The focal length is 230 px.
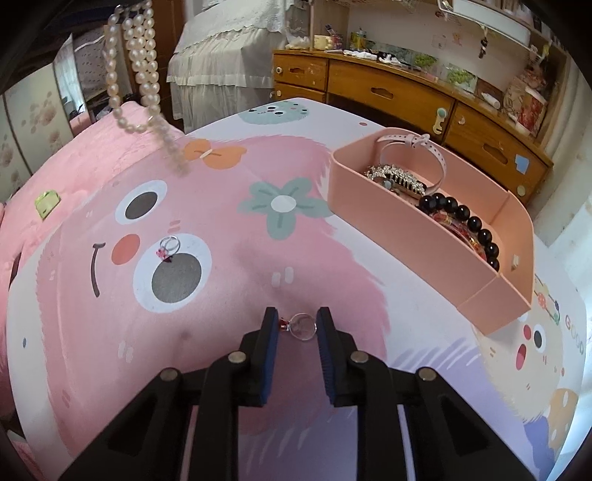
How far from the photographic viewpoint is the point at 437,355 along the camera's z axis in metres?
0.114

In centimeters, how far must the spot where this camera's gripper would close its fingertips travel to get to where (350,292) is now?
3.8

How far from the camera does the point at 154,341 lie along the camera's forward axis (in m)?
0.118

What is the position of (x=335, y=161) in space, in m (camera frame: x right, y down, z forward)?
(0.027, -0.065, 0.146)

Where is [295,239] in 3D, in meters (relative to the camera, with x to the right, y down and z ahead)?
(-0.001, -0.011, 0.166)

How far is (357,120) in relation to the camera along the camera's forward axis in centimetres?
30.7

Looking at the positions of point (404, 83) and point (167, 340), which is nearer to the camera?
point (167, 340)

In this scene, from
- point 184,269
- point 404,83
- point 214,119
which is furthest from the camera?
point 214,119

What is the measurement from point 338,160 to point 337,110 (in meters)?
0.253

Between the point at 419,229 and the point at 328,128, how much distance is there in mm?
226

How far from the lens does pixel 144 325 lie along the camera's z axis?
0.124 m

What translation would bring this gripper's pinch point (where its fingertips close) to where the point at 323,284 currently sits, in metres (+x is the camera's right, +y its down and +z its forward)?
(0.016, -0.017, 0.016)

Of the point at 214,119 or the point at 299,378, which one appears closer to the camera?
the point at 299,378

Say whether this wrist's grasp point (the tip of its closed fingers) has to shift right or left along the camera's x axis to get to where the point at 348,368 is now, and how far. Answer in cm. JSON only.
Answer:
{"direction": "right", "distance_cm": 1.8}

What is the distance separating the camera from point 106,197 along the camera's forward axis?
0.207m

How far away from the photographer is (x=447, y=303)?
135mm

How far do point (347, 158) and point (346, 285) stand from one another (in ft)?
0.335

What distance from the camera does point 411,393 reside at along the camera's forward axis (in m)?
0.060

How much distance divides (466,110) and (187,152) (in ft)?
2.302

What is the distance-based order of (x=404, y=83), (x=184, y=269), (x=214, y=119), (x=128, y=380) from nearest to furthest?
(x=128, y=380) → (x=184, y=269) → (x=404, y=83) → (x=214, y=119)

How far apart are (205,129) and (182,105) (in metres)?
1.843

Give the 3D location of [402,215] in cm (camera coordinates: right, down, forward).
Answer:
(6.6, -2.5, 13.0)

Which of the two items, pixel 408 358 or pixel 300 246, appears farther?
pixel 300 246

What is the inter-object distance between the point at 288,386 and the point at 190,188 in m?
0.197

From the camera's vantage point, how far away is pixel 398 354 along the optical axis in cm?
11.7

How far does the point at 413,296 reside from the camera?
139 millimetres

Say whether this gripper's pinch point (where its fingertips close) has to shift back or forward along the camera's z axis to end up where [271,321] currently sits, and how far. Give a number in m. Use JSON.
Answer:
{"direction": "back", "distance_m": 0.029}
